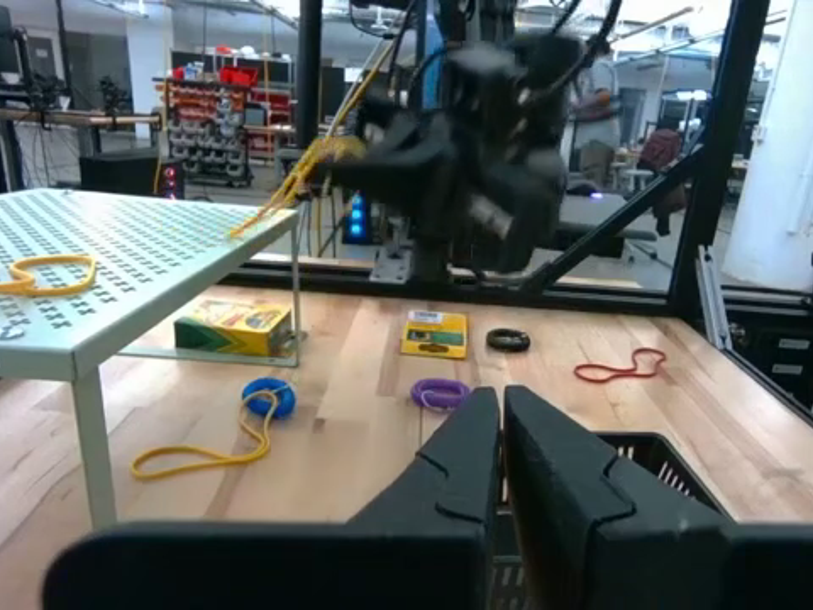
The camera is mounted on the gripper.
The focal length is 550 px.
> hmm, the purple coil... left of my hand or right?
left
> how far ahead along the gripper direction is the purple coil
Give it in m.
0.349
